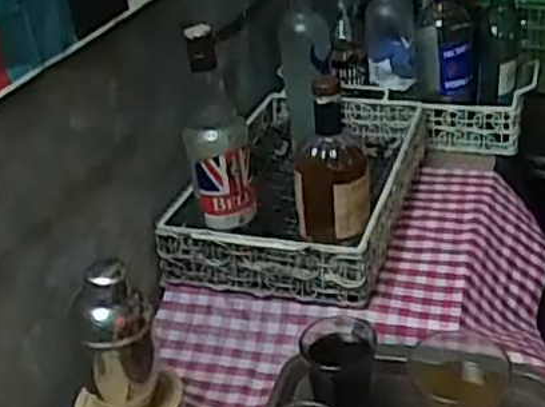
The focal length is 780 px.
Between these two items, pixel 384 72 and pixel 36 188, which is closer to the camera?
pixel 36 188

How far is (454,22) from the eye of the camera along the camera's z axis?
44.61 inches

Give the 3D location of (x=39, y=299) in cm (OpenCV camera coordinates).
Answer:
(-21.1, 8.7, 73.1)

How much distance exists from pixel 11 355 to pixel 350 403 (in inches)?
12.70

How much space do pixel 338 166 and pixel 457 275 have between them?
0.193 meters

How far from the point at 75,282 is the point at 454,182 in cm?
52.2

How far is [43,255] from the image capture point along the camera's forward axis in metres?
0.734

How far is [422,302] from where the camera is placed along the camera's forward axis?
2.896 ft

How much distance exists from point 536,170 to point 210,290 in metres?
0.722

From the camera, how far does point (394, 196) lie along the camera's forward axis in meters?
1.015

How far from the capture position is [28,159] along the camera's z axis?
706 mm

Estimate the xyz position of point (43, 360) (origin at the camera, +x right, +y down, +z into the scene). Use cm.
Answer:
(-21.0, 14.4, 74.1)

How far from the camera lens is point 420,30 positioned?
3.775 ft

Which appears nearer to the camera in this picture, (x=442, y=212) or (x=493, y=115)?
(x=442, y=212)

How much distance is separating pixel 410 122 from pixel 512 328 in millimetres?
385

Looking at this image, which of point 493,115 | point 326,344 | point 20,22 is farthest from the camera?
point 493,115

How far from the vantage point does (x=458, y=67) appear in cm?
114.2

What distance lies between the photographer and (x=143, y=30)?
2.769ft

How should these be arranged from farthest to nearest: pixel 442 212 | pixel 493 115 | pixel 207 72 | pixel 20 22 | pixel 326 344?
1. pixel 493 115
2. pixel 442 212
3. pixel 207 72
4. pixel 326 344
5. pixel 20 22

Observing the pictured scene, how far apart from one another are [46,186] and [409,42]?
63.2 centimetres

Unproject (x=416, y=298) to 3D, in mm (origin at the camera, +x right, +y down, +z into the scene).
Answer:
(164, 108, 884)

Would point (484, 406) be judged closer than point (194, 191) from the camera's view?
Yes

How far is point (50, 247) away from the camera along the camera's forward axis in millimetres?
745
